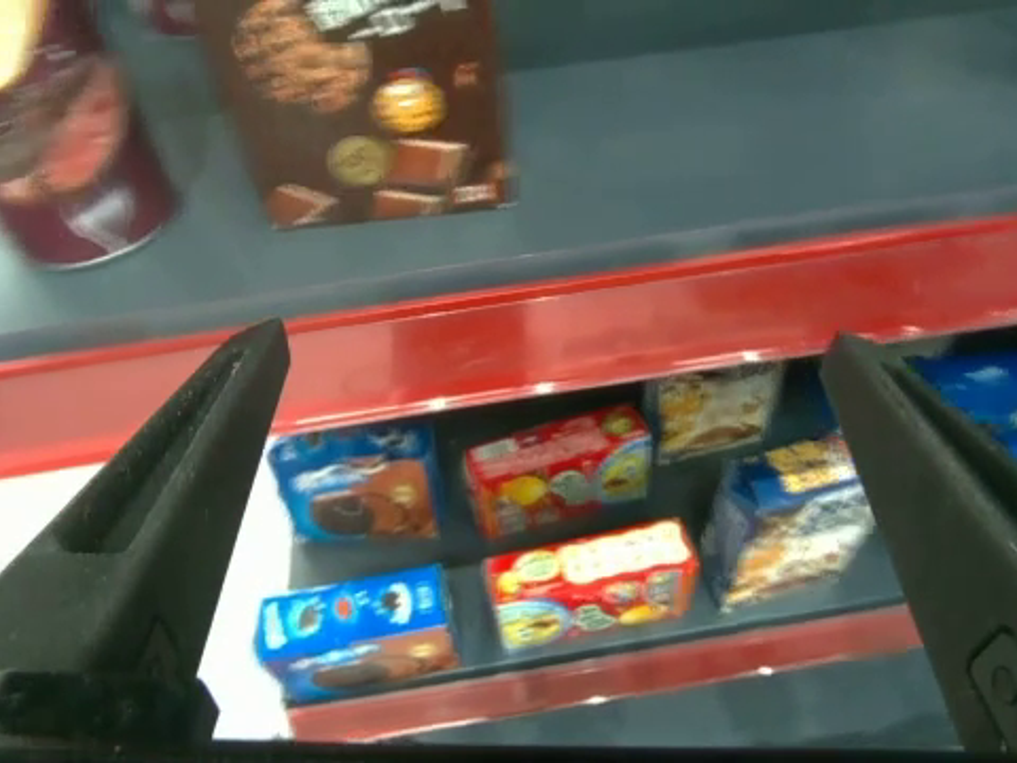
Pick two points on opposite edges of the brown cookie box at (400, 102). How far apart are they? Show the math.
Real span: about 8.6 cm
Edges: (230, 116), (503, 94)
Apparent span = sqrt((503 - 230)^2 + (116 - 94)^2) = 274 px
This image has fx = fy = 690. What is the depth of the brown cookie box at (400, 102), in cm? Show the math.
Depth = focal length * real span / apparent span = 690 * 8.6 / 274 = 21.7 cm
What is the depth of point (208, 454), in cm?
9.3
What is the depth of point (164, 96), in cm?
32.3
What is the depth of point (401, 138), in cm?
22.7
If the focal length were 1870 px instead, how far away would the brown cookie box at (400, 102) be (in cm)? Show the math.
Depth = focal length * real span / apparent span = 1870 * 8.6 / 274 = 58.7 cm
